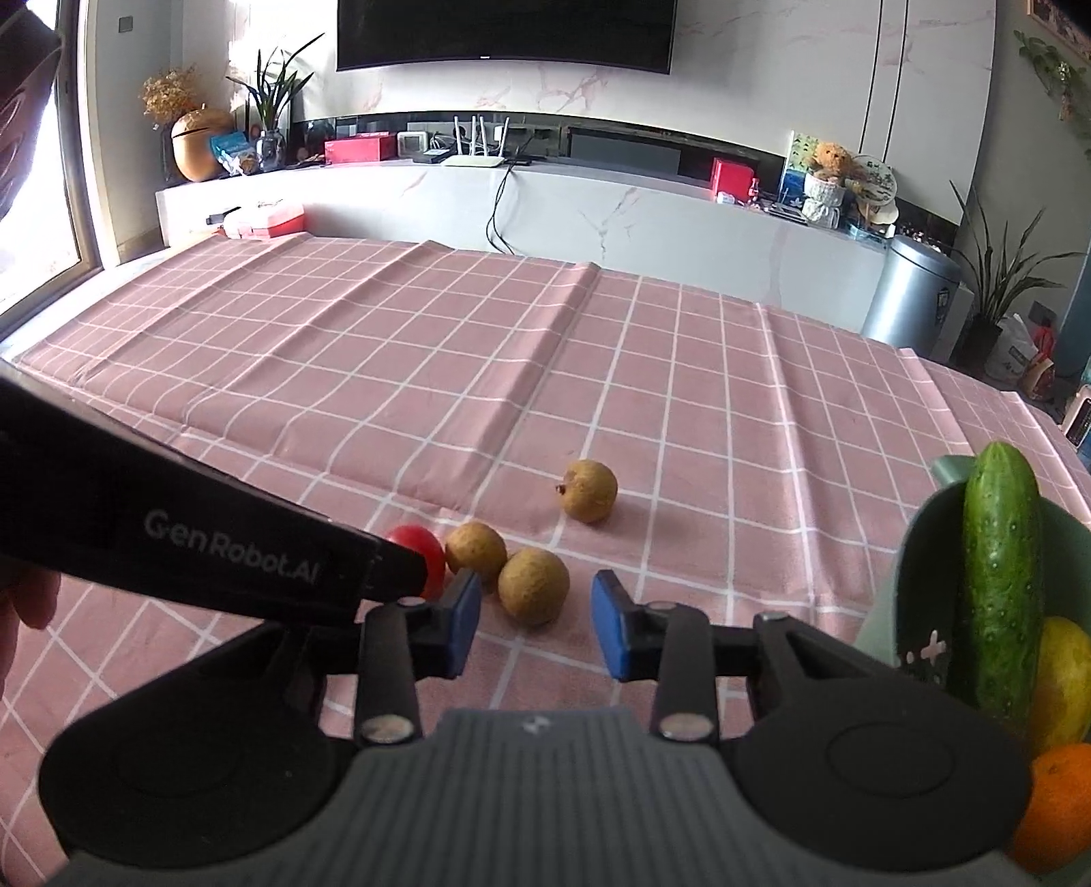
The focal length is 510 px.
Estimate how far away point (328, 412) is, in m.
0.268
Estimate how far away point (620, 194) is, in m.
1.394
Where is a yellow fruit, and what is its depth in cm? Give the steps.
Pixel: (532, 583)
Edges: (517, 621), (547, 551)
Size in pixels = sqrt((547 - 517)^2 + (621 - 551)^2) = 76 px
Physical size: about 2.7 cm
Depth = focal length * physical size / size in pixels = 510 * 2.7 / 76 = 18.1 cm
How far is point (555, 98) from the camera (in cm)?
143.5
